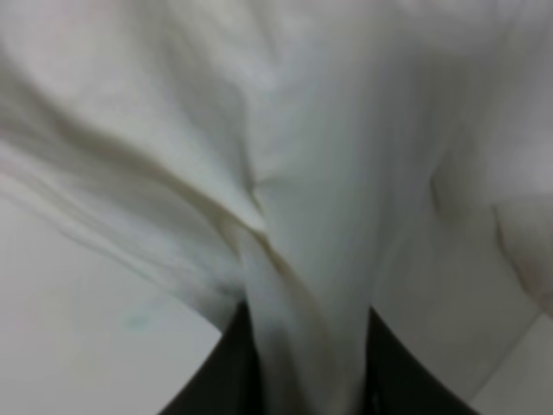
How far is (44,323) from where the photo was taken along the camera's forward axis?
0.605 ft

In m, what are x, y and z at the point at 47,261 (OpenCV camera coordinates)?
(-0.077, 0.019, 0.180)

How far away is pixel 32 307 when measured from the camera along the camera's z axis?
18.2cm

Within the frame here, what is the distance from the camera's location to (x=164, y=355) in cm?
20.0

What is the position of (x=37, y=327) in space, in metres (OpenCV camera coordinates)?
(-0.083, 0.042, 0.184)

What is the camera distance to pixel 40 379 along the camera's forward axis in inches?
7.44

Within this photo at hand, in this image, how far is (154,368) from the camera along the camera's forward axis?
0.656 feet

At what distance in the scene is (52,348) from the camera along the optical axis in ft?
0.61

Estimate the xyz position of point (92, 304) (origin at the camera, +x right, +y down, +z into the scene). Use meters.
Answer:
(-0.065, 0.035, 0.188)

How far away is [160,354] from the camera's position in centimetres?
19.9

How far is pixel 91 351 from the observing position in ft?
0.63

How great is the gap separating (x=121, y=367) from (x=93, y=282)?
0.04m

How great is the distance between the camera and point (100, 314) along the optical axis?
0.621 ft
